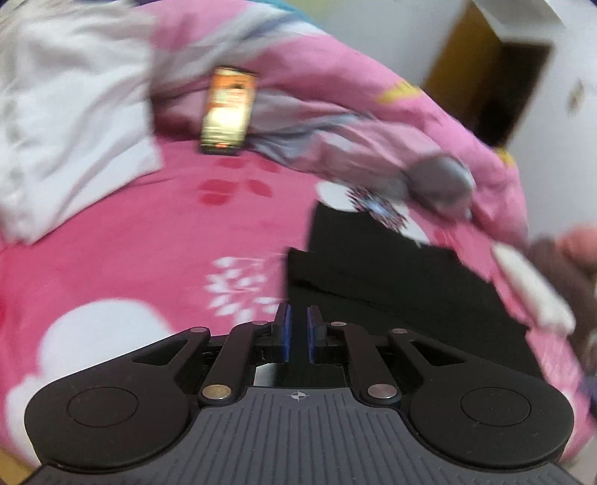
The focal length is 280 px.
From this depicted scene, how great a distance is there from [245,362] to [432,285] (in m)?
0.358

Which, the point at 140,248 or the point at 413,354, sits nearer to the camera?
the point at 413,354

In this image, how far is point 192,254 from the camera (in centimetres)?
24.1

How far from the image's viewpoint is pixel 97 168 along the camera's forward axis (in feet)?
0.778

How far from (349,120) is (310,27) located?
205mm

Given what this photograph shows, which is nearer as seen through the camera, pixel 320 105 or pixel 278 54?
pixel 278 54

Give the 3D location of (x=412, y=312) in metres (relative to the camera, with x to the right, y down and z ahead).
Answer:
(0.132, 0.077, 0.299)

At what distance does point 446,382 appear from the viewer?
0.059 meters

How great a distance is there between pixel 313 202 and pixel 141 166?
0.848 ft

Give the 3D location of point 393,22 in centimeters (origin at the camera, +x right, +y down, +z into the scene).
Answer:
(81.7, -193.7, 173.6)

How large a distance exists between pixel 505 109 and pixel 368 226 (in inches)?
94.20

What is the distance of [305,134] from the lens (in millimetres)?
481

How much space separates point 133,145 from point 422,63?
100.58 inches

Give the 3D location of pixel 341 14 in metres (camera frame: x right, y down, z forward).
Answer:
(0.363, -1.979, 1.758)

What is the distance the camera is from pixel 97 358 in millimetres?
132

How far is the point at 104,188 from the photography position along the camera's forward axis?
24.2cm

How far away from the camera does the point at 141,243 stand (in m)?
0.223

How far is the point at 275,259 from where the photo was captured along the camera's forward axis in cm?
28.7

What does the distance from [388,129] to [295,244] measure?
332 mm

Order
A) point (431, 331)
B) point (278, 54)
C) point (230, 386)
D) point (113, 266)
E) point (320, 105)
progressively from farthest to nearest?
point (320, 105) → point (278, 54) → point (431, 331) → point (113, 266) → point (230, 386)

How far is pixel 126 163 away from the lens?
278mm

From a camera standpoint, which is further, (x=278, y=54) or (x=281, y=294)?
(x=278, y=54)

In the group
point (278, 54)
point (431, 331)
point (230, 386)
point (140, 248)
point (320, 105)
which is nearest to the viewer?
point (230, 386)
